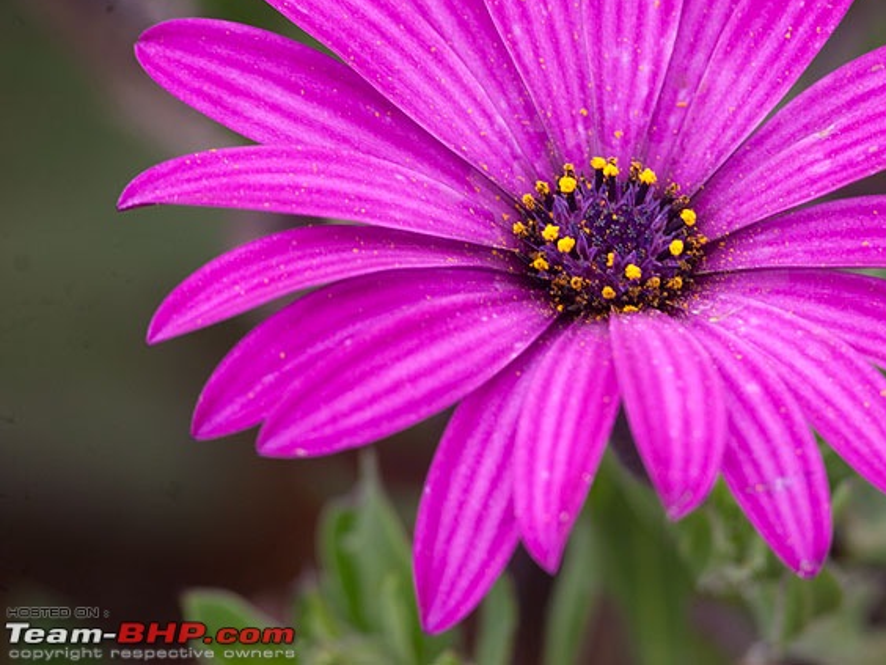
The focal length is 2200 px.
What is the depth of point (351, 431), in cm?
11.7
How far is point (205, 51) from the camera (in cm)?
13.2
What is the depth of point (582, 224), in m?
0.149
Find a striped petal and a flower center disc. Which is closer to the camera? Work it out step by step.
Striped petal: at (322, 192), depth ≈ 12.7 cm
Flower center disc: at (608, 239), depth ≈ 14.9 cm
Compare the depths: 12.7 < 14.9
Closer: striped petal
